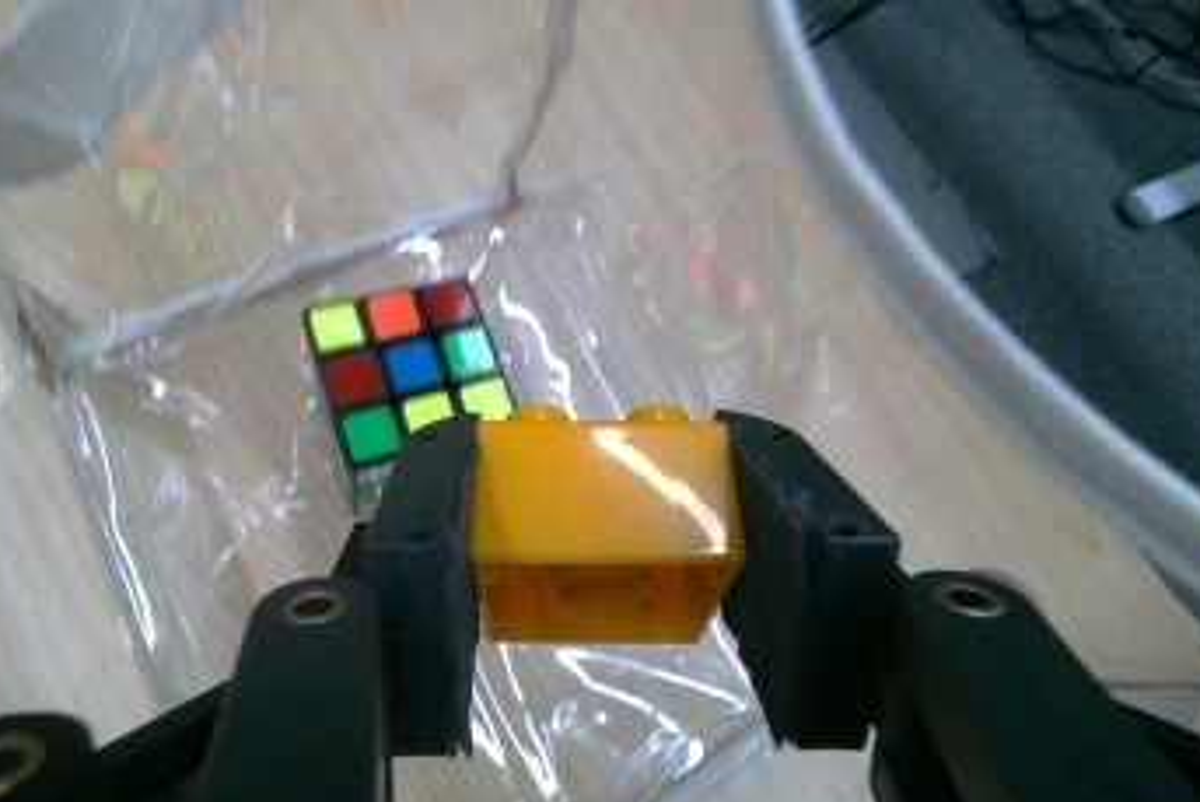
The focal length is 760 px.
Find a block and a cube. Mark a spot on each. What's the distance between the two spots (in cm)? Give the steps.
Block: at (603, 527), depth ≈ 9.1 cm
Cube: at (411, 372), depth ≈ 23.5 cm
Gap across the image ≈ 5.4 cm
Depth gap = 23.5 − 9.1 = 14.4 cm
Total distance = √(gap across the image² + depth gap²) = √(5.4² + 14.4²) = 15.4 cm
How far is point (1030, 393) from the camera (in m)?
0.093
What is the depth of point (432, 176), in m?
0.325
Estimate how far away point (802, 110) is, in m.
0.103
